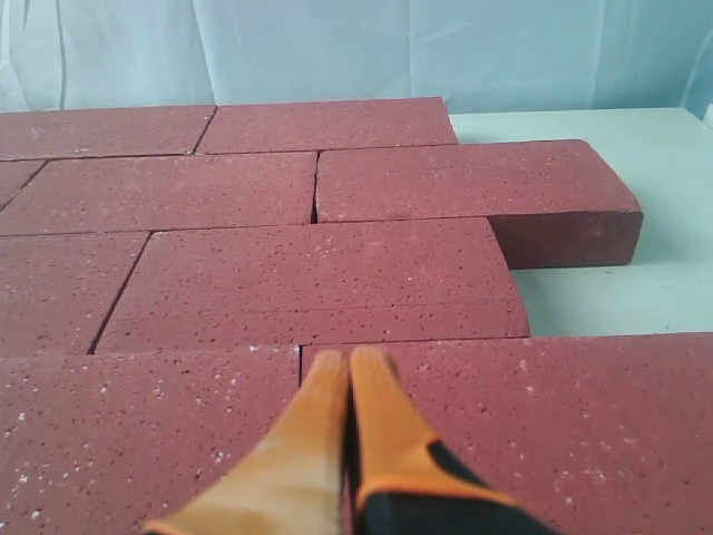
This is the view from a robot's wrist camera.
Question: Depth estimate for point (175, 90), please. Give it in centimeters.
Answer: 67.9 cm

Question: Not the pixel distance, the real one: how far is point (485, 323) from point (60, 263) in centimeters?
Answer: 27.3 cm

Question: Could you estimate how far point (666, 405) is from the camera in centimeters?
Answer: 25.6 cm

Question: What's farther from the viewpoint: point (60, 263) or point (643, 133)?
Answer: point (643, 133)

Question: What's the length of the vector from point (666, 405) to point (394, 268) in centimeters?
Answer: 16.0 cm

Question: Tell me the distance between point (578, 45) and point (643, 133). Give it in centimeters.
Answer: 12.2 cm

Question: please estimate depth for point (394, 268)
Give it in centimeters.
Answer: 34.5 cm

